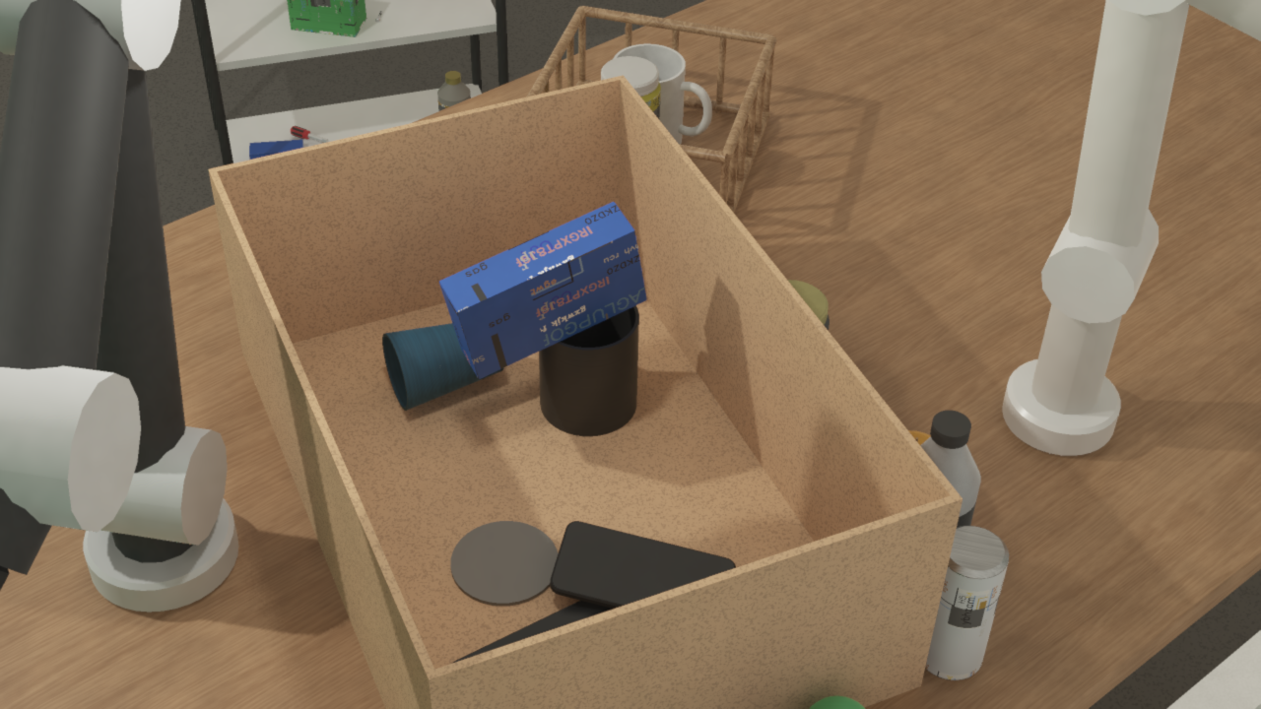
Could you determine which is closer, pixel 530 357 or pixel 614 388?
pixel 614 388

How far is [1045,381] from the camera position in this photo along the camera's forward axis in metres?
1.50

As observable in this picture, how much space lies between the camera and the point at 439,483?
58.11 inches

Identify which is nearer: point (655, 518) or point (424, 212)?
point (655, 518)

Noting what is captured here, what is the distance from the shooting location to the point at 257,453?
4.932 ft

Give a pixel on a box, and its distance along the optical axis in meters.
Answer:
[545, 290], 1.401 meters

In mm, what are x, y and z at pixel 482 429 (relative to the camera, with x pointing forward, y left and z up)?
(1527, 137, -70)

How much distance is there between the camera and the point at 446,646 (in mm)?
1341

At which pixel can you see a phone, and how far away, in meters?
(625,565), 1.378 meters

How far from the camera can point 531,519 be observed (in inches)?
56.90

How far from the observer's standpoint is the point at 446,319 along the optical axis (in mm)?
1641

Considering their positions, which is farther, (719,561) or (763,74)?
(763,74)

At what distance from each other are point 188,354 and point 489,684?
0.66 m

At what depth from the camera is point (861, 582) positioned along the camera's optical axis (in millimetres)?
1190

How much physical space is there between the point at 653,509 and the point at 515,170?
366 mm

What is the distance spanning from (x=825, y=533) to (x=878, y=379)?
238mm

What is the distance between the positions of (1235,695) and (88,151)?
0.76 metres

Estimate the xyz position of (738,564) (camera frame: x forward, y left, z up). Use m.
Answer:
(1.411, -0.092, -0.180)

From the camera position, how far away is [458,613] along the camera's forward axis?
1366 millimetres
